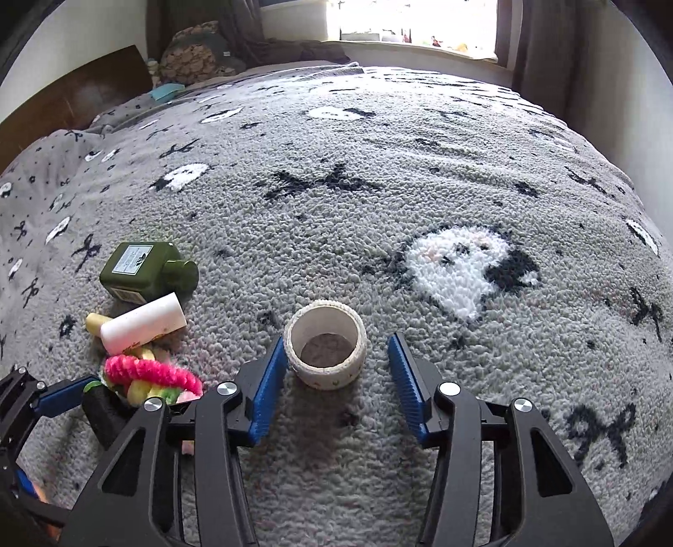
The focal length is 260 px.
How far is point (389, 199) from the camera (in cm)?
18.8
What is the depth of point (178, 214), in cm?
20.2
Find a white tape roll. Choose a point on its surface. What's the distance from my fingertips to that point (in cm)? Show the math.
Where the fingertips would meet: pixel (337, 348), depth ≈ 12.9 cm
White tape roll: pixel (323, 316), depth ≈ 11.4 cm
Forward = object depth − fingertip depth = 11.4 − 12.9 = -1.5 cm
Right of the fingertips ≈ -0.6 cm
Down from the fingertips ≈ -1.9 cm
Straight-line distance = √(forward² + right² + down²) = √((-1.5)² + (-0.6)² + (-1.9)²) = 2.5 cm
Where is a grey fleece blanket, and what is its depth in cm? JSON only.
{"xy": [428, 202], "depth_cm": 18.3}
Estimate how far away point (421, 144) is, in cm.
25.1
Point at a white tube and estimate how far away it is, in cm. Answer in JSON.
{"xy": [162, 316], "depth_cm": 11.6}
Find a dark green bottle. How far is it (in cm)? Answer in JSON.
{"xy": [141, 272], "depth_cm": 12.9}
